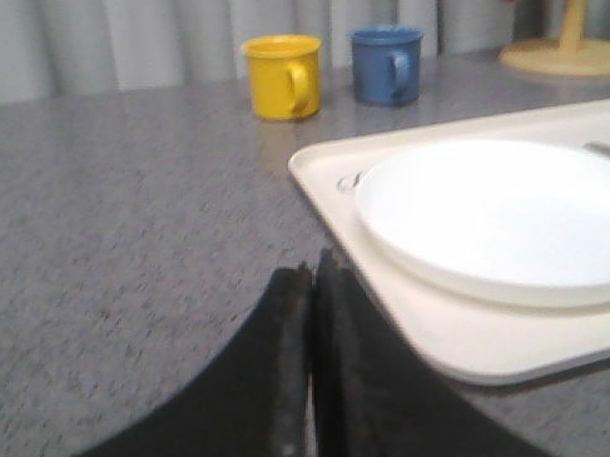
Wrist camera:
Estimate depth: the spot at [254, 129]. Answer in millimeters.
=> It's roughly 563mm from the lens.
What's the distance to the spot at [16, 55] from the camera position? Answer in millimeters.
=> About 659mm.
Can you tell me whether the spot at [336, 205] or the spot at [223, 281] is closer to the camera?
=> The spot at [223, 281] is closest.
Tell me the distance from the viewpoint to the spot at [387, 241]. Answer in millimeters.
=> 337mm or so.
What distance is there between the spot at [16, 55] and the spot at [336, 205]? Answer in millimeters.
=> They're about 446mm apart.
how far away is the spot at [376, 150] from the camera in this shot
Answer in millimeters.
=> 490mm, roughly.
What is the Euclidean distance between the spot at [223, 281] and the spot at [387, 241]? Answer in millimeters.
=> I get 93mm.
